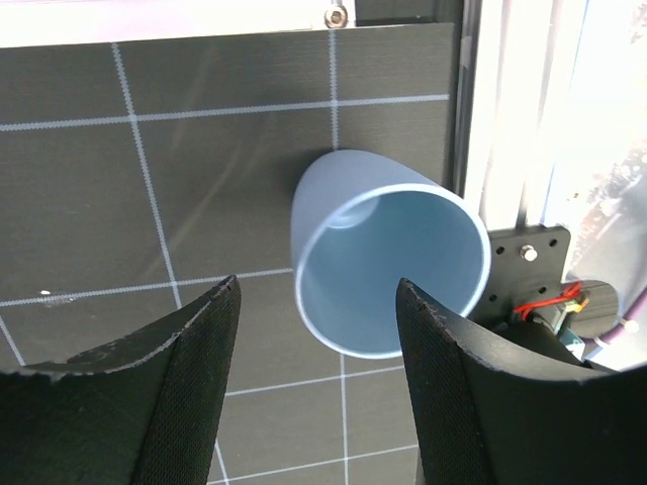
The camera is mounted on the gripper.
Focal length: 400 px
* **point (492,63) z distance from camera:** 0.225m
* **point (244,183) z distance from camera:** 0.235m
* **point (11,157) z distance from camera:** 0.209m
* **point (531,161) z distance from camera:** 0.256m
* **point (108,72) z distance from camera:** 0.199m
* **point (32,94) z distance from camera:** 0.198m
